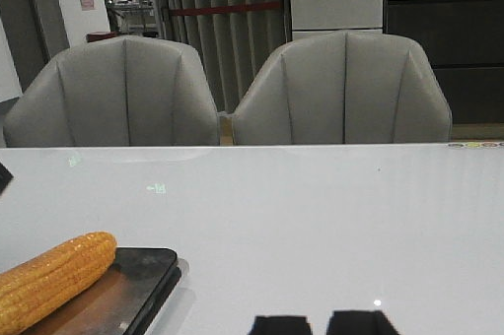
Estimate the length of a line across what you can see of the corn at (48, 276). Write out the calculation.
Actual size ≈ 4.2 cm
Endpoints: (38, 256), (61, 303)
Size in the image = √((61 - 38)² + (303 - 256)²) = 52 px
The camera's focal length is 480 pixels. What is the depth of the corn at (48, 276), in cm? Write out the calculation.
Distance from the camera = focal length · actual size / size in the image = 480 · 4.2 / 52 = 38.8 cm
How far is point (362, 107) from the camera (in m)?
1.117
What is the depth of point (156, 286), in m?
0.408
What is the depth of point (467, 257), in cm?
50.1
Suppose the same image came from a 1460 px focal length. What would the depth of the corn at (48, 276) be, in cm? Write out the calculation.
Distance from the camera = focal length · actual size / size in the image = 1460 · 4.2 / 52 = 117.9 cm
